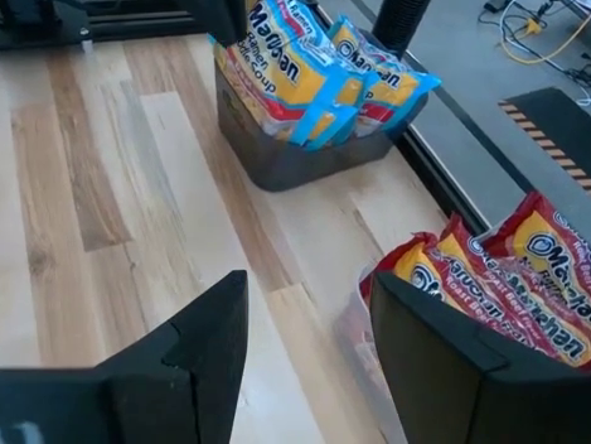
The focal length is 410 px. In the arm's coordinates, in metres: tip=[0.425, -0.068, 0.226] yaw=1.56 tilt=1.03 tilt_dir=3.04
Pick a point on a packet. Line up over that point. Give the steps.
Packet: pixel (534, 237)
Where the gripper would land: (241, 443)
Gap right in the image ≈ 0.227 m
Gap up in the image ≈ 0.140 m
Image right, in the arm's axes = (cos(yaw), sin(yaw)) = (cos(1.56), sin(1.56)) = (0.011, 1.000)
Image up, in the arm's axes = (-sin(yaw), cos(yaw)) = (-1.000, 0.011)
Move = gap right × image right + gap up × image up = 0.227 × (0.011, 1.000) + 0.140 × (-1.000, 0.011) = (-0.138, 0.229) m
Target = tip + move = (0.425, -0.068) + (-0.138, 0.229) = (0.287, 0.161) m
Length of the move = √((-0.138)² + 0.229²) = 0.267 m
Lined up to begin with (within 0.02 m)? 0.267 ≥ 0.02, so no
